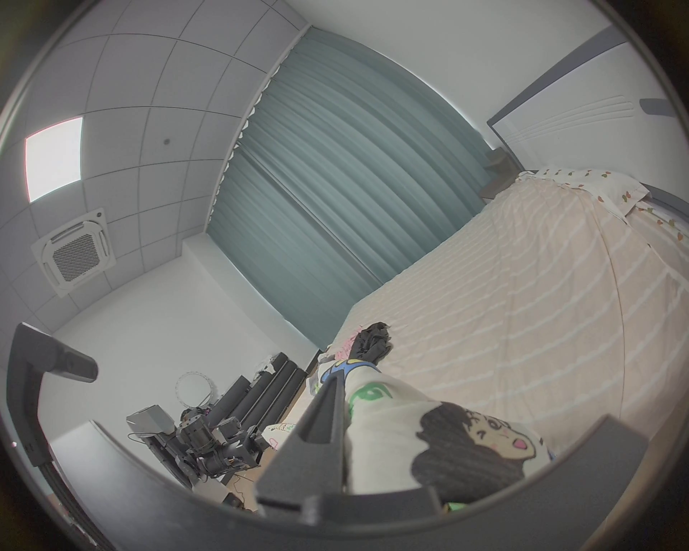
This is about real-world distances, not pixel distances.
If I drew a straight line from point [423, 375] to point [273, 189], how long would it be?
About 2.26 meters.
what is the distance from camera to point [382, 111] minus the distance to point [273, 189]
About -0.70 meters.
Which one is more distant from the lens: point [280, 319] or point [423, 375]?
Point [280, 319].
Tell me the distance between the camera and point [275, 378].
About 2.26 meters.
